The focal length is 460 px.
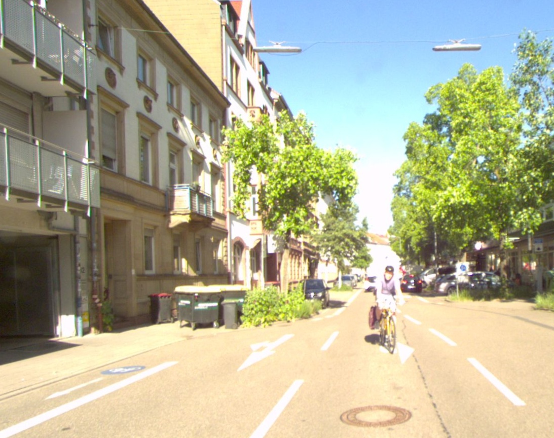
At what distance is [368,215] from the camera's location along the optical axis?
135ft

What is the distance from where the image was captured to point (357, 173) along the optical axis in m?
17.1

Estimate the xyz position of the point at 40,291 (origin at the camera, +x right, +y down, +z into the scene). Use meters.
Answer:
(-6.00, 2.00, 13.71)

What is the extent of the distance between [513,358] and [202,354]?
688cm

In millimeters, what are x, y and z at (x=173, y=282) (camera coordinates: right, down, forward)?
(-3841, 2565, 19419)

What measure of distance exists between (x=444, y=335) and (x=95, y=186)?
9536 millimetres

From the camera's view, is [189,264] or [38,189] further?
[189,264]

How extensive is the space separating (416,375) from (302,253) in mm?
41685

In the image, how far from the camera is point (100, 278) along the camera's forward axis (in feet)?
48.3

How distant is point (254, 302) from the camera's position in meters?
15.7

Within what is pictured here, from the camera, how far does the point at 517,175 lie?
17437 mm

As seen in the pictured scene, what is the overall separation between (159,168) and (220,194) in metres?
6.55

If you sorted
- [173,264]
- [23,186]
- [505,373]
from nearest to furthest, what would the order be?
[505,373]
[23,186]
[173,264]

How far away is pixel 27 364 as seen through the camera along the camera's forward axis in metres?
10.5

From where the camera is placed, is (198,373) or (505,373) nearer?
(505,373)

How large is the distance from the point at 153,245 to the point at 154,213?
1.26 metres

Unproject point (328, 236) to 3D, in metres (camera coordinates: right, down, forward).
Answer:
(4.87, 1.56, 40.79)

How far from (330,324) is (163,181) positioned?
28.5 feet

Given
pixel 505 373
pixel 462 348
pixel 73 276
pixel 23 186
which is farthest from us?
pixel 73 276

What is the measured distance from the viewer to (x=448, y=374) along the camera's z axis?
6.86 meters

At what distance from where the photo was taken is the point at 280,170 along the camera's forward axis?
16627mm

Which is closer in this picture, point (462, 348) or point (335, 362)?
point (335, 362)

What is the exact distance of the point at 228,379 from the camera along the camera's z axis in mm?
7815
